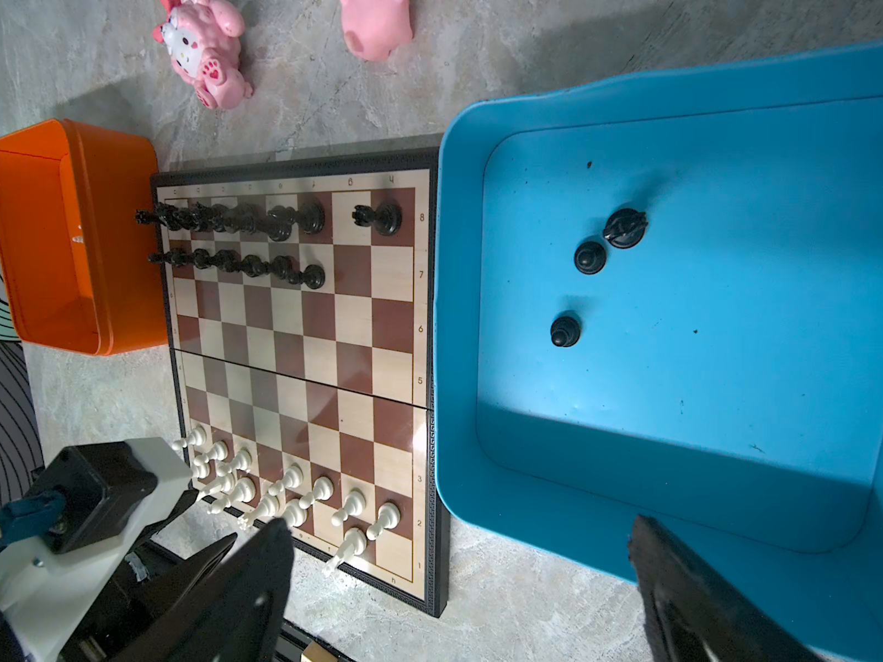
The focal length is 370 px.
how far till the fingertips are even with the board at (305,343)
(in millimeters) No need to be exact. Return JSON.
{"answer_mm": 176}
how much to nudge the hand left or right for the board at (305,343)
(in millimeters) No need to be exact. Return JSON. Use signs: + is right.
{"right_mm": -109}
